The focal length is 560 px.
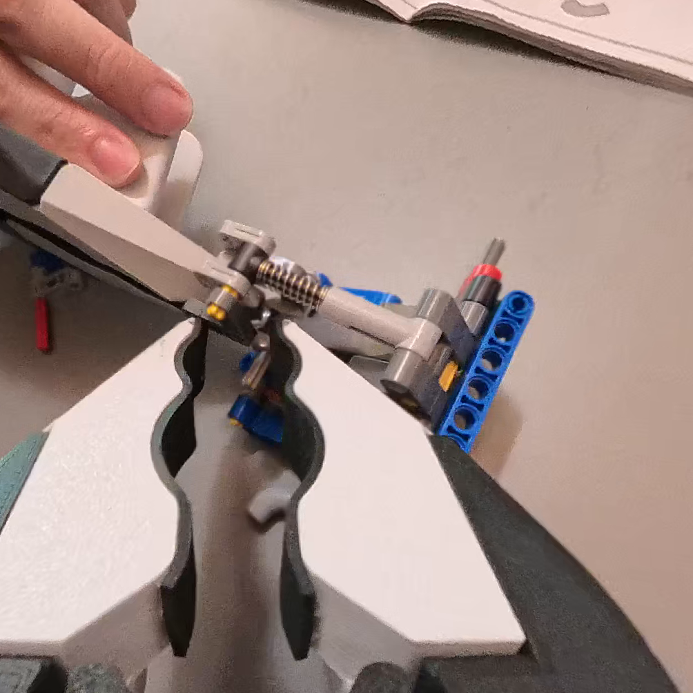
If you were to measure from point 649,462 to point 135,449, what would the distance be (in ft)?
0.451

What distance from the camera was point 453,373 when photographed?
15.0 centimetres

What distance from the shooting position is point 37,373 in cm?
19.8

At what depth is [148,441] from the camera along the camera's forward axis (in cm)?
8.6

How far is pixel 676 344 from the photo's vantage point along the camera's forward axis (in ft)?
0.584

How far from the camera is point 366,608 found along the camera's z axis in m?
0.067

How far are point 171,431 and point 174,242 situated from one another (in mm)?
72

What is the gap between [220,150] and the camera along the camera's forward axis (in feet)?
0.784

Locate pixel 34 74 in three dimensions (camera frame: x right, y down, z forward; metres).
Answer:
(-0.087, -0.076, 0.145)

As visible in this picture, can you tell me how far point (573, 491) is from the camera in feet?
0.531

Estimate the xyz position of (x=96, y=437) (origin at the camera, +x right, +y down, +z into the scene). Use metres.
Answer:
(-0.042, 0.015, 0.085)

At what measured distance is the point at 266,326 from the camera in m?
0.149

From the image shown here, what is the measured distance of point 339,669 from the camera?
7.4 cm

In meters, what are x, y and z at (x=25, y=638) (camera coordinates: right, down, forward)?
(-0.036, 0.033, 0.056)
